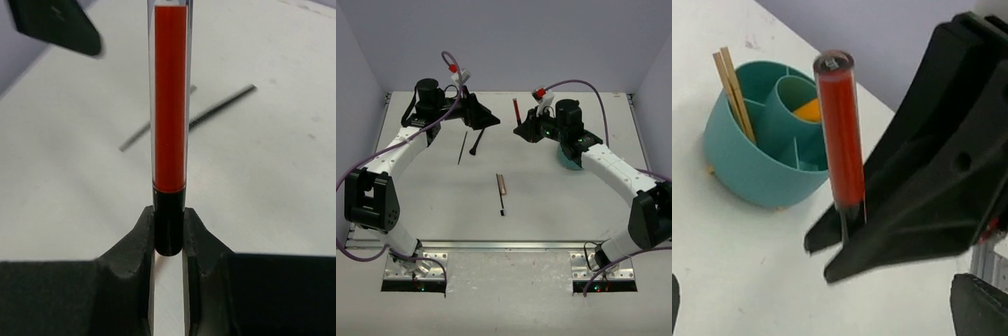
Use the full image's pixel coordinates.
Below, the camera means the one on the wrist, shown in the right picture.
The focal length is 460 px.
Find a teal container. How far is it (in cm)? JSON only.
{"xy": [755, 162], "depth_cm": 44.5}
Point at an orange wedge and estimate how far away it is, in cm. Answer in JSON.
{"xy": [807, 110], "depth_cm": 47.7}
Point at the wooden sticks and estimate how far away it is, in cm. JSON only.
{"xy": [735, 91], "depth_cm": 44.1}
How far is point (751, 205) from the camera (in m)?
0.516
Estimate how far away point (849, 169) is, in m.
0.181
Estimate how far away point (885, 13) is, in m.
0.710
